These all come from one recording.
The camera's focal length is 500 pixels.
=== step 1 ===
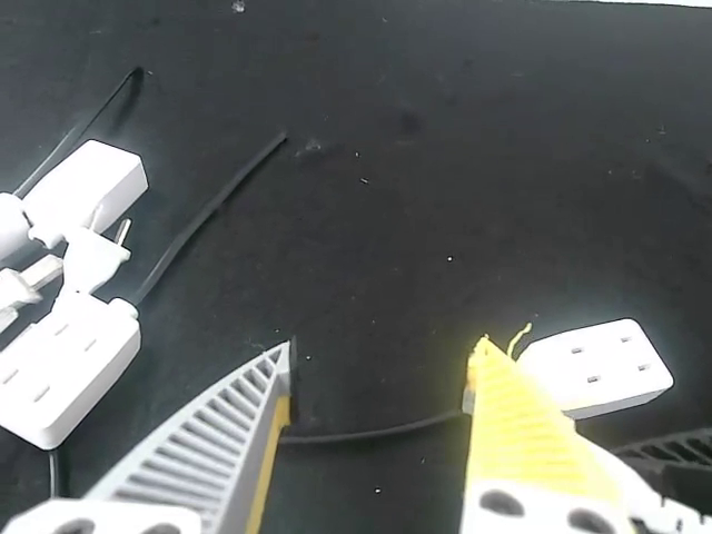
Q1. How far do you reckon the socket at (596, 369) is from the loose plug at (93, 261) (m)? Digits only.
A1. 0.198

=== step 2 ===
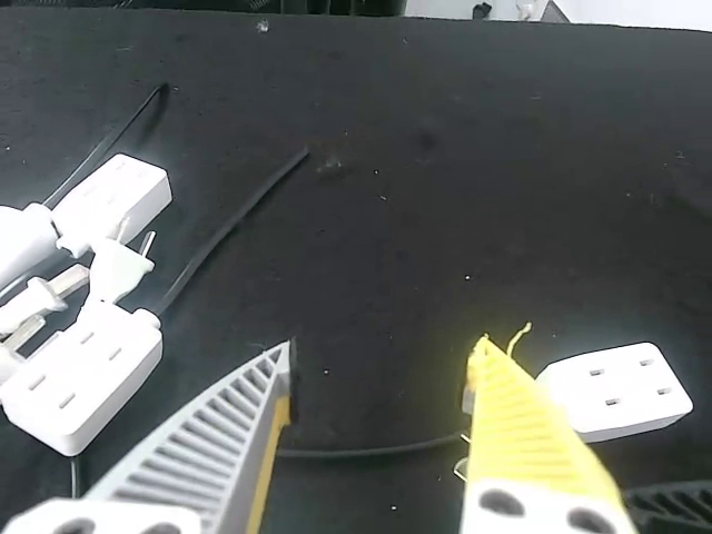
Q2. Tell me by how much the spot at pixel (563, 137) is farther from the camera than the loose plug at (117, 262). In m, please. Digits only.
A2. 0.099

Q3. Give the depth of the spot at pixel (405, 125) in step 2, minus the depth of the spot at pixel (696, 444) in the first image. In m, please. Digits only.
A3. 0.193

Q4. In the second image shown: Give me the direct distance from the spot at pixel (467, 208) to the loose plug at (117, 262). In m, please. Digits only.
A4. 0.171

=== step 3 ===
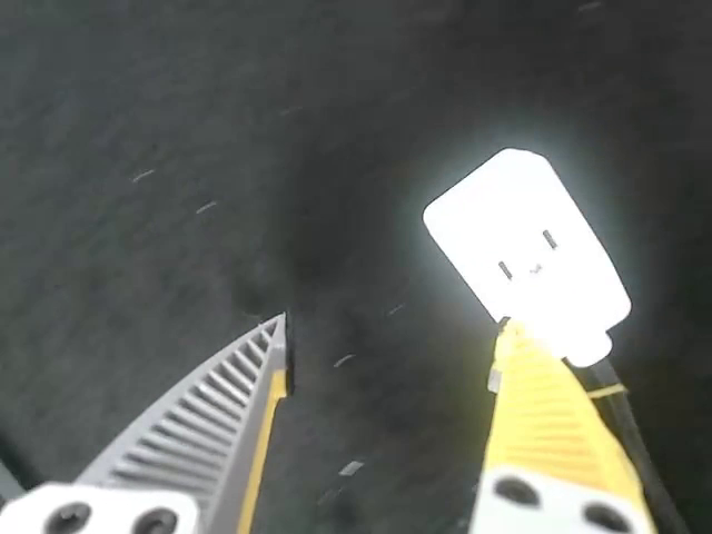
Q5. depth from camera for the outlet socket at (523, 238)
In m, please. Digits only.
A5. 0.119

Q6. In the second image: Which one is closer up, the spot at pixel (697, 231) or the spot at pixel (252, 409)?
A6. spot at pixel (252, 409)

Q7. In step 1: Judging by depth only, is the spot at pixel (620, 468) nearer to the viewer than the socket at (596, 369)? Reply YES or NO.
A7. YES

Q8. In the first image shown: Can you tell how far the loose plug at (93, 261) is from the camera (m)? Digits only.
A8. 0.205

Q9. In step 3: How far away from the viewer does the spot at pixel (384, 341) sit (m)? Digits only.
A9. 0.145

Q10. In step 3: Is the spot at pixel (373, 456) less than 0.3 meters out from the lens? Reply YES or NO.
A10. YES

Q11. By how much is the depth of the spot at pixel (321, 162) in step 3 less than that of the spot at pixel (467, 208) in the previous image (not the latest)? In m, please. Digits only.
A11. 0.131

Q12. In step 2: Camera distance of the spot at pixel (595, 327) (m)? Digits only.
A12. 0.226

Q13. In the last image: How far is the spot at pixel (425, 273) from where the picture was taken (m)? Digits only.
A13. 0.140

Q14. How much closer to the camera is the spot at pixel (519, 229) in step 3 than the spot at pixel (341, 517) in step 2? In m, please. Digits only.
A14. 0.053

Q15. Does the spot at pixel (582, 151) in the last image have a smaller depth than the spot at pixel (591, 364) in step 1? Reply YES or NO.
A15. YES

